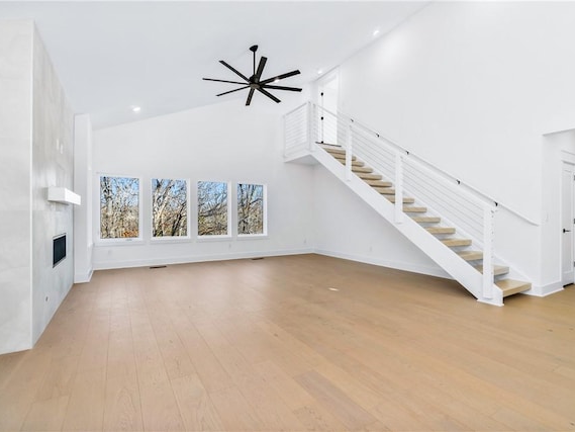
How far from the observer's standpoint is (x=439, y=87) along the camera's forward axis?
216 inches

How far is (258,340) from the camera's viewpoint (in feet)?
9.17

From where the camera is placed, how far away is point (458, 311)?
364 cm

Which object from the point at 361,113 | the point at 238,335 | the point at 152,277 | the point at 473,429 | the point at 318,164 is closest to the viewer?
the point at 473,429

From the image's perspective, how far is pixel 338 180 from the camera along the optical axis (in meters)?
8.27

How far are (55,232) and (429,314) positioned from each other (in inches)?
177

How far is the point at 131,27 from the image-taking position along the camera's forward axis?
9.97 feet

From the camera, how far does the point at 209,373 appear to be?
2198 millimetres

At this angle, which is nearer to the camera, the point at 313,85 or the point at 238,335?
the point at 238,335

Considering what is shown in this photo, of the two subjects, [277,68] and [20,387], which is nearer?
[20,387]

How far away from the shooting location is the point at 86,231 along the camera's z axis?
5.07 metres

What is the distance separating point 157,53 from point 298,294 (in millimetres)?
3662

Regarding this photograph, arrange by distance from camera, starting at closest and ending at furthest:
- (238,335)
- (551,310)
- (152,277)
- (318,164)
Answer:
(238,335) → (551,310) → (152,277) → (318,164)

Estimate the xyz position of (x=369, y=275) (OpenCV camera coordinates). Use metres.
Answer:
(1.55, 1.13, 5.72)

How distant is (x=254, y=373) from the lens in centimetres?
220

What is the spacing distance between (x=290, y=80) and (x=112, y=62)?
5.49 m

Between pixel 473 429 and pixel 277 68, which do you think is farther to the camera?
pixel 277 68

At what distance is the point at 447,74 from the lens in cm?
536

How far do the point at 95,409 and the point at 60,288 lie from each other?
8.99 feet

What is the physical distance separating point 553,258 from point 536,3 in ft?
11.9

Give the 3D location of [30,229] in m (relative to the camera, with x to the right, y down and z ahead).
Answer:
(-2.21, 0.11, 2.59)

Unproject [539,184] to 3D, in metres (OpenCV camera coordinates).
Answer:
(3.57, -0.44, 4.30)

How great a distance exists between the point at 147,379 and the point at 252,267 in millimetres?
4469
